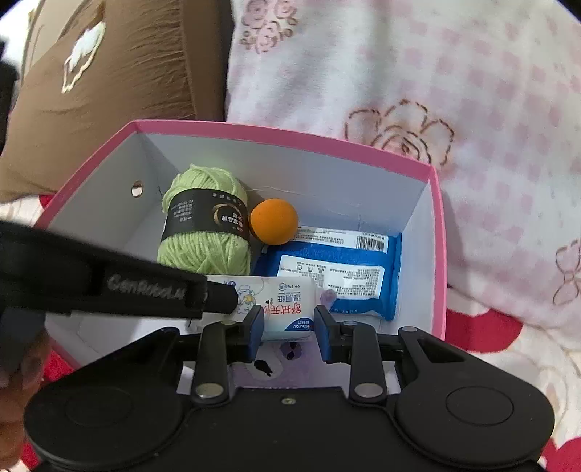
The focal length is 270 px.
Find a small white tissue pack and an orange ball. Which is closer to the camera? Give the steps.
Small white tissue pack: at (287, 294), depth: about 13.1 cm
Orange ball: at (274, 222), depth: about 19.6 cm
Compare the depths: 13.1 < 19.6
Closer: small white tissue pack
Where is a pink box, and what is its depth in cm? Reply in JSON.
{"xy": [291, 136], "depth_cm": 17.1}
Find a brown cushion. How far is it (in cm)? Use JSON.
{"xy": [109, 73], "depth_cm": 19.2}
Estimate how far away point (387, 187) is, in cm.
17.7
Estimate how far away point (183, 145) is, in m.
0.203
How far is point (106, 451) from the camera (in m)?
0.032
